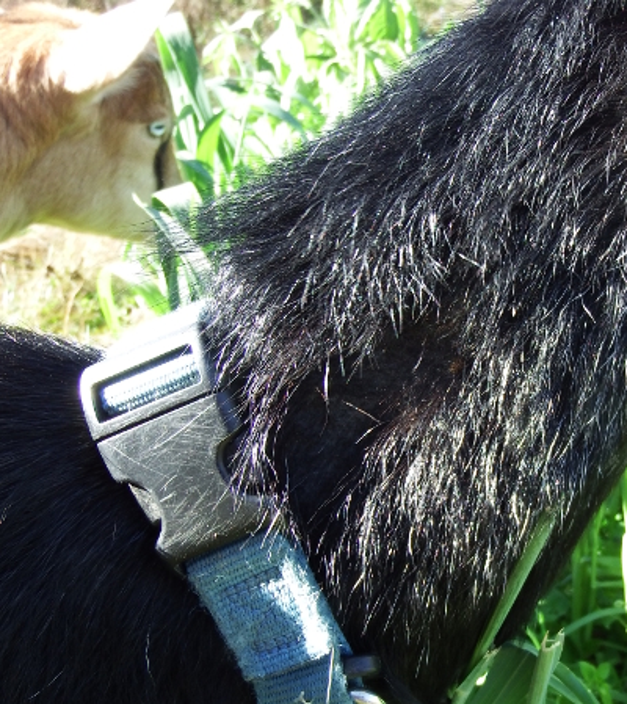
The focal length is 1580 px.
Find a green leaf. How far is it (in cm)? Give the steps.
Location: (514, 584)
Endpoints: (472, 667), (550, 515)
Apparent span = √((550 - 472)² + (667 - 515)²) = 171 px
Real span ≈ 4.4 cm
Depth = focal length · real span / apparent span = 1580 · 4.4 / 171 = 40.7 cm
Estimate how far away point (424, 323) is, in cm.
40.6
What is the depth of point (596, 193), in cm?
39.1
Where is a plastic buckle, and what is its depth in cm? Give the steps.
Location: (171, 435)
Endpoints: (137, 331), (212, 547)
Apparent span = √((212 - 137)² + (547 - 331)²) = 229 px
Real span ≈ 5.8 cm
Depth = focal length · real span / apparent span = 1580 · 5.8 / 229 = 40.0 cm
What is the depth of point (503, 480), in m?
0.399
